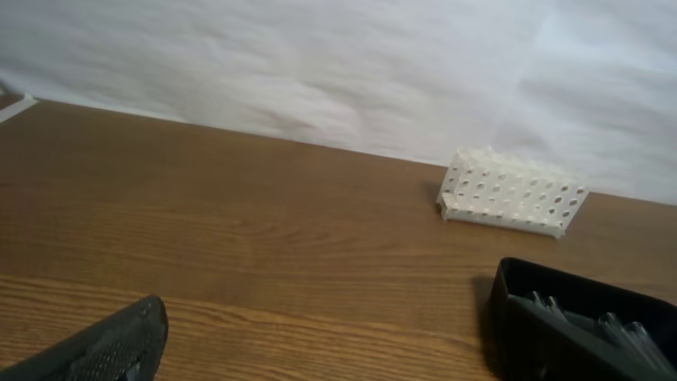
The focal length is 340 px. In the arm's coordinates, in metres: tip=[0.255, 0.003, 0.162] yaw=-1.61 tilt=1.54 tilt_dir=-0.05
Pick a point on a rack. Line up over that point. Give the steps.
Rack: at (511, 191)
Going straight down, the gripper lands: below the image
Gap right in the image ≈ 0.243 m
Gap up in the image ≈ 0.352 m
Image right, in the arm's axes = (cos(yaw), sin(yaw)) = (cos(-1.61), sin(-1.61)) = (-0.039, -0.999)
Image up, in the arm's axes = (-sin(yaw), cos(yaw)) = (0.999, -0.039)
Move = gap right · image right + gap up · image up = 0.243 · (-0.039, -0.999) + 0.352 · (0.999, -0.039) = (0.342, -0.256) m
Target = tip + move = (0.255, 0.003) + (0.342, -0.256) = (0.597, -0.253) m
Distance to move = √(0.342² + (-0.256)²) = 0.427 m
Lined up before the move (within 0.02 m)? 0.427 ≥ 0.02, so no
